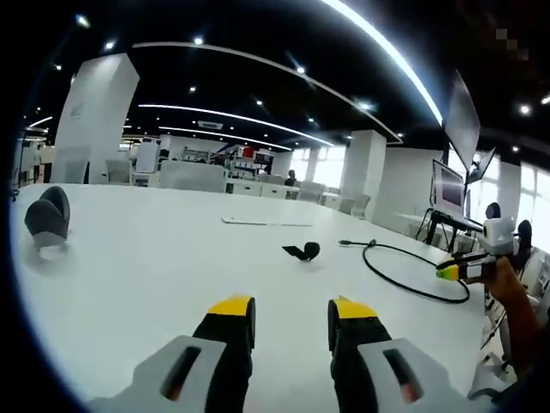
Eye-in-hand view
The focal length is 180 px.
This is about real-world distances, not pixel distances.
est. distance point (233, 201) to point (257, 213) - 21.2 cm
point (142, 254) distance to camera - 20.7 cm
closer: point (233, 201) or point (257, 213) - point (257, 213)
point (257, 126) camera range - 537.8 cm
point (241, 129) distance from lens - 556.2 cm
